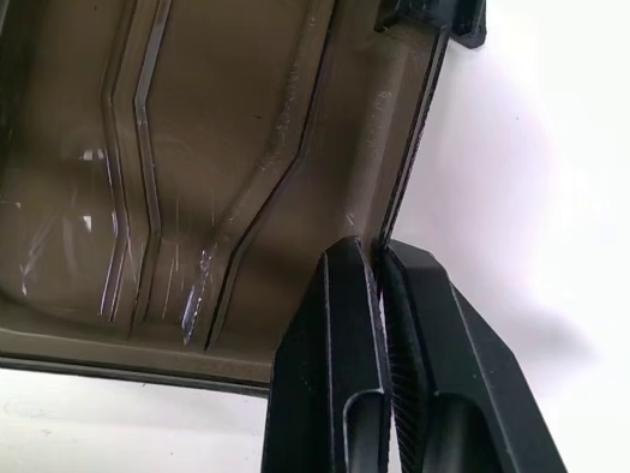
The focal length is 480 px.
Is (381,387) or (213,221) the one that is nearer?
(381,387)

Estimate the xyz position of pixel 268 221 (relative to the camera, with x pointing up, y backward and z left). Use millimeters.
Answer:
(3, -99, 10)

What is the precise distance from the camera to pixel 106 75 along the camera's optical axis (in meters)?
0.091

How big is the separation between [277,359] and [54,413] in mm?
62

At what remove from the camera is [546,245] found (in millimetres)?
127

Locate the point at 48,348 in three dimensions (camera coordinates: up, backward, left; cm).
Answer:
(-2.1, -8.6, 4.9)

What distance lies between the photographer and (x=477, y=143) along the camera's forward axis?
11.6cm

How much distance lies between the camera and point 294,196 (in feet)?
0.328

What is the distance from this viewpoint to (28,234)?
0.090 metres

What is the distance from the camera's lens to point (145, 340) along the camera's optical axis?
0.093 m

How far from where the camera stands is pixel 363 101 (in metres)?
0.099

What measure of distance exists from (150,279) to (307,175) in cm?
3.9

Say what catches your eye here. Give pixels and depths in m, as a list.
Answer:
- lid (163, 143): 0.094 m

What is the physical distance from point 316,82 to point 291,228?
0.032 meters

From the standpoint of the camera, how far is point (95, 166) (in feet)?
0.302

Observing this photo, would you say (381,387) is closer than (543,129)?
Yes

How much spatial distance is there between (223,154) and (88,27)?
0.118 feet
